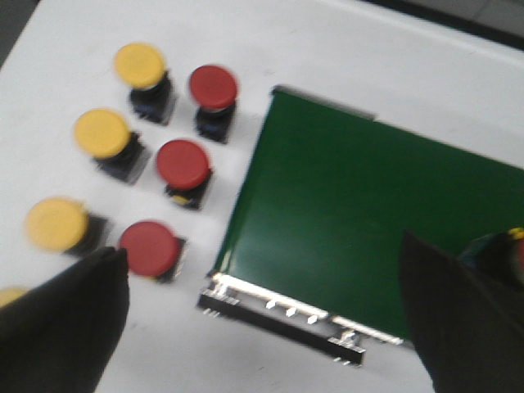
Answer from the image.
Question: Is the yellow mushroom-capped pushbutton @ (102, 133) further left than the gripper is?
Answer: Yes.

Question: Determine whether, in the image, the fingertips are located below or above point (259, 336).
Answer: Above.

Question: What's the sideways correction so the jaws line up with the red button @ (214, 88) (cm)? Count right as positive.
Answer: -3.3

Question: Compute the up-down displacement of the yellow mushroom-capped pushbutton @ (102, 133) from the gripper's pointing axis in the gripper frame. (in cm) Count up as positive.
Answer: +0.3

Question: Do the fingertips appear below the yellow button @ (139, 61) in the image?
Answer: Yes.

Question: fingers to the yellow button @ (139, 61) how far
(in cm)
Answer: 24.0

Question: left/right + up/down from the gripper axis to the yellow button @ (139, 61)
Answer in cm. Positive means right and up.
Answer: (-8.8, +4.8)

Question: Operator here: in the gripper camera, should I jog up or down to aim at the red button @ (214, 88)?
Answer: up

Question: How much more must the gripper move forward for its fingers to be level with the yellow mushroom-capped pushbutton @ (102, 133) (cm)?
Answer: 18.3

